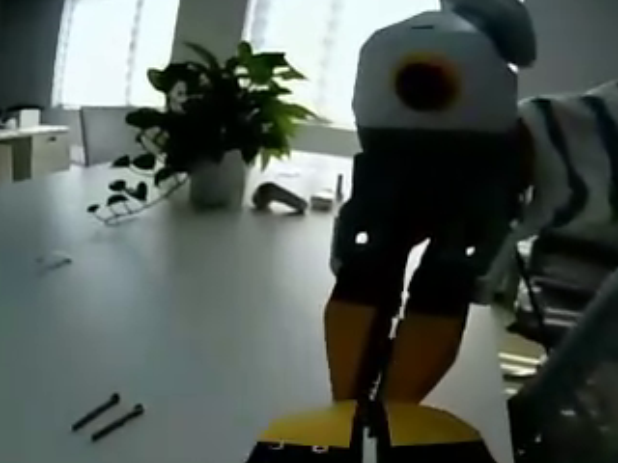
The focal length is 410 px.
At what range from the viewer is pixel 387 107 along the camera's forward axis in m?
0.17

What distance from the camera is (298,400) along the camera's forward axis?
0.32 meters

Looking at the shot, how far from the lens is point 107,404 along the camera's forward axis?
0.27 meters

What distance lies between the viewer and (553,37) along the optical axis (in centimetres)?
184.8

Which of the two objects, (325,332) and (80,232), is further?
(80,232)

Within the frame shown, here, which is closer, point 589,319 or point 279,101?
point 589,319

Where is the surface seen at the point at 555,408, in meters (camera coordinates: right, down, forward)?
(0.199, 0.150, 0.271)

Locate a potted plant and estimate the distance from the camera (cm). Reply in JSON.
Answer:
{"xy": [215, 118], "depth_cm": 80.4}

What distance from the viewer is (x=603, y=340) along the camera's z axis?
0.816ft

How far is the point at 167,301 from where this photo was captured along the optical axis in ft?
1.48

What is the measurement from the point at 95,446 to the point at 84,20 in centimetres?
427.9

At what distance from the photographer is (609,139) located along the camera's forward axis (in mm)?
211

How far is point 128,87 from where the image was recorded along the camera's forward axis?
3.13 meters

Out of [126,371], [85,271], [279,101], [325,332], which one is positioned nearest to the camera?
[325,332]

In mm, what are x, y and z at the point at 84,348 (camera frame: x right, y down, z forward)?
(-219, 111, 340)

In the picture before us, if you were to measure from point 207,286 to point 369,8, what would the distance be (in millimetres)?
2357

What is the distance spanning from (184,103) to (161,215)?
24.1 cm

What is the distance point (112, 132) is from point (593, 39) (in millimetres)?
2565
